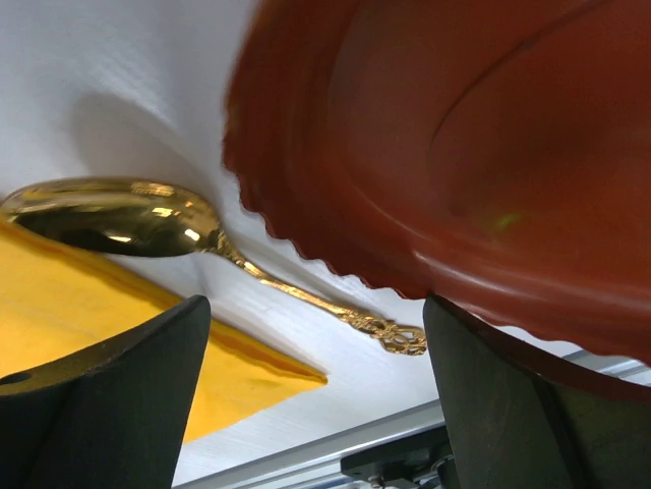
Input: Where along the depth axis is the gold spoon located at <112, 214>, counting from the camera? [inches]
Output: 3.9 inches
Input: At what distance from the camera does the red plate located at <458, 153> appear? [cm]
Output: 10.6 centimetres
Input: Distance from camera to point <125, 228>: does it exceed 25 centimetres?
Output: Nope
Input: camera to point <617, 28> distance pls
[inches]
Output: 3.3 inches
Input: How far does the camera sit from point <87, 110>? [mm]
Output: 96 millimetres
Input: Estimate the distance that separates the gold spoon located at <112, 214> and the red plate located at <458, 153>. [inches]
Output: 3.6 inches
